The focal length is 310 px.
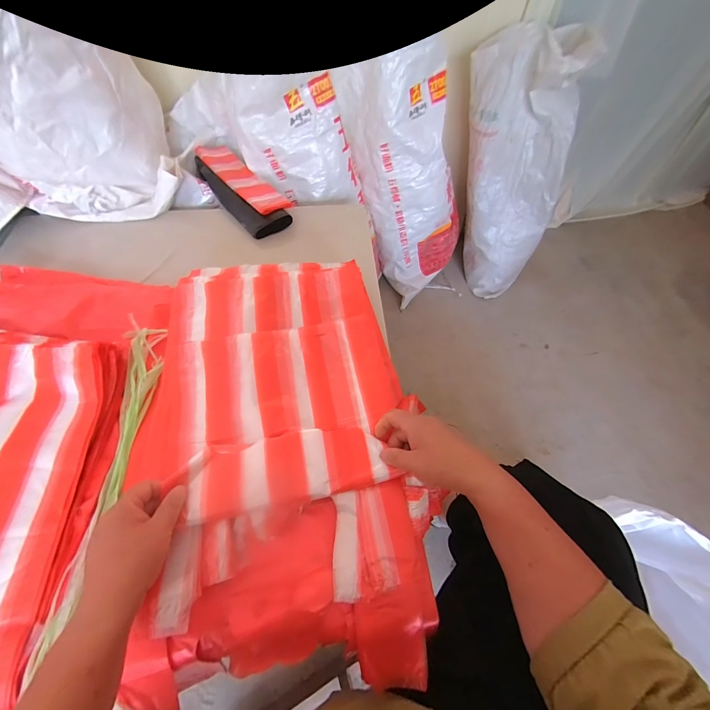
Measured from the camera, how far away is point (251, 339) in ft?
1.494

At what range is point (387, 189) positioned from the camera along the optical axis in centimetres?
84.6

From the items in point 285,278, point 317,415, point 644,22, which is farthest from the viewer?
point 644,22

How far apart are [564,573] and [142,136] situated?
3.260 ft

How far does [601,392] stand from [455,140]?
95.6cm

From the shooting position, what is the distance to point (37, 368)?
430 mm

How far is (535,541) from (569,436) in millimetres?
740

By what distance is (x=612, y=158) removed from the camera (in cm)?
118.9

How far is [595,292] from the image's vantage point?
109.6 centimetres

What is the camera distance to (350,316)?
496 millimetres

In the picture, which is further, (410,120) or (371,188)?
(371,188)

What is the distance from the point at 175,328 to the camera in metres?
0.479

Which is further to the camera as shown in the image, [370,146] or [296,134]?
[370,146]

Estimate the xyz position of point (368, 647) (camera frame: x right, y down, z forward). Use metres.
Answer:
(0.015, 0.328, 0.349)

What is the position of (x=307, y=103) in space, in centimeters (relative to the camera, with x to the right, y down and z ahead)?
(-9.9, -52.8, 65.3)

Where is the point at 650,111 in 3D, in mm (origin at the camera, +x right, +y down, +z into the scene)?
(996, -821, 1049)

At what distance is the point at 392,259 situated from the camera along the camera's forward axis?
1012 mm

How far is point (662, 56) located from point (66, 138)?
5.319ft

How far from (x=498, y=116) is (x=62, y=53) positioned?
86.5 cm

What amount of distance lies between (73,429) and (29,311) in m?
0.283

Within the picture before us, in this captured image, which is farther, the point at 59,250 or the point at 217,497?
the point at 59,250

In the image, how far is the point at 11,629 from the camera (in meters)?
0.330

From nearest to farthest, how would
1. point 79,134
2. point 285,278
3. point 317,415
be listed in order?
point 317,415 < point 285,278 < point 79,134
